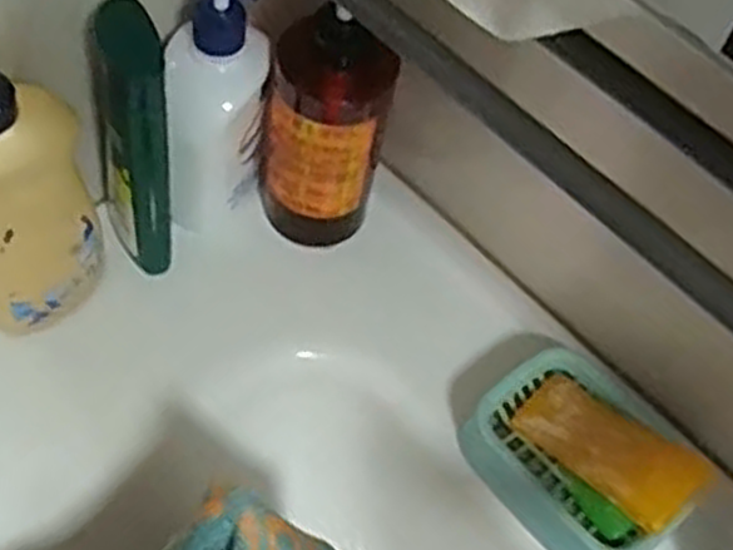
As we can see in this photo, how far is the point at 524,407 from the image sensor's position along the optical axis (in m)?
0.595

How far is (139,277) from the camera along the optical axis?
631mm

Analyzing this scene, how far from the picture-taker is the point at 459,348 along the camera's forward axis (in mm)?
708

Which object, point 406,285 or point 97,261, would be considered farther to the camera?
point 406,285

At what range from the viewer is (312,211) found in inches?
25.40

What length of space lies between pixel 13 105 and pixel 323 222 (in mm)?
240

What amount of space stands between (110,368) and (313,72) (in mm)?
222

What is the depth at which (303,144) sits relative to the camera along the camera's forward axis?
583mm

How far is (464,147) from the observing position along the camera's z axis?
712 mm

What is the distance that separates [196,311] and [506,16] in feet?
1.069

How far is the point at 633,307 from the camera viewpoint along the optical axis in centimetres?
70.1

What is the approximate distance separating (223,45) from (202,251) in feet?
0.499

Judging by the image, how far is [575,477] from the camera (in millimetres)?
578

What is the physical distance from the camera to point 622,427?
22.97 inches

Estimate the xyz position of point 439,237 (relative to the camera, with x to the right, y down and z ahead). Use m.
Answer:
(0.051, -0.026, 0.722)

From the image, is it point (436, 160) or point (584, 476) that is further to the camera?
point (436, 160)

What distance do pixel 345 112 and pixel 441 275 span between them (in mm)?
182

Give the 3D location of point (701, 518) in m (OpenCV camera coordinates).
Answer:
(0.199, 0.147, 0.601)

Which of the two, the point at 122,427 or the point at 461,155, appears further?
the point at 461,155

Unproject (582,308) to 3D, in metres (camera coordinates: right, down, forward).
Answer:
(0.151, 0.025, 0.713)
